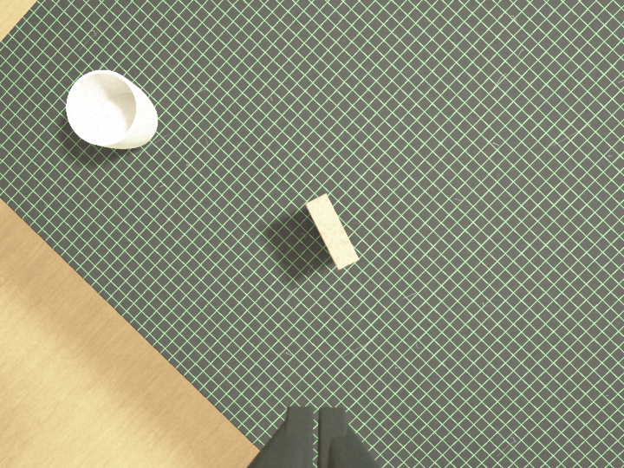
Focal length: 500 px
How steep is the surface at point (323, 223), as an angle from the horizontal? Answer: approx. 0 deg
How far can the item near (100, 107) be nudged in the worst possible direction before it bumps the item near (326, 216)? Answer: approx. 15 centimeters
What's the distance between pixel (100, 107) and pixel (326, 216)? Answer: approx. 23 centimeters
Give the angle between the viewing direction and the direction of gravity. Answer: approx. 4 deg
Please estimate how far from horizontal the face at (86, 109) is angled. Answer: approx. 86 deg
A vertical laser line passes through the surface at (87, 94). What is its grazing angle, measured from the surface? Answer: approx. 3 deg
